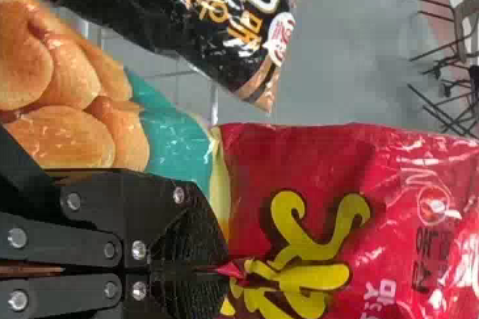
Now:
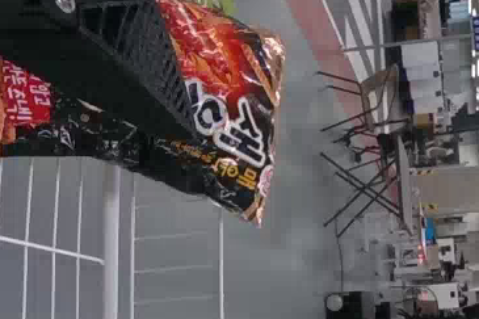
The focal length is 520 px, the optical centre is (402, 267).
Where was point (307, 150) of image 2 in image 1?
[393, 81]
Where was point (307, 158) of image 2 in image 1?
[392, 89]
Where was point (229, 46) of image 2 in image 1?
out of view
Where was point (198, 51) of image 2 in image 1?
out of view
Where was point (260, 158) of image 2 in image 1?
out of view
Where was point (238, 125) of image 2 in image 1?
out of view
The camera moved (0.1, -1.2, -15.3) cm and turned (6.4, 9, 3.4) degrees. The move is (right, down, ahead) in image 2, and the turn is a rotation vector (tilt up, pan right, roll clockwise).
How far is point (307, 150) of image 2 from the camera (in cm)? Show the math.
Match in image 1: (393, 81)
Lens distortion: small
Without the rotation = (393, 81) rotated by (-6.4, -9, -3.4) degrees = (303, 145)
Disparity in y = 145 - 150 = -5 px, too small to triangulate
Estimated depth ≈ 388.3 cm
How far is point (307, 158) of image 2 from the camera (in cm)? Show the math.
Match in image 1: (392, 89)
Lens distortion: small
Without the rotation = (392, 89) rotated by (-6.4, -9, -3.4) degrees = (302, 153)
Disparity in x = 302 - 307 = -5 px, too small to triangulate
Estimated depth ≈ 386.4 cm
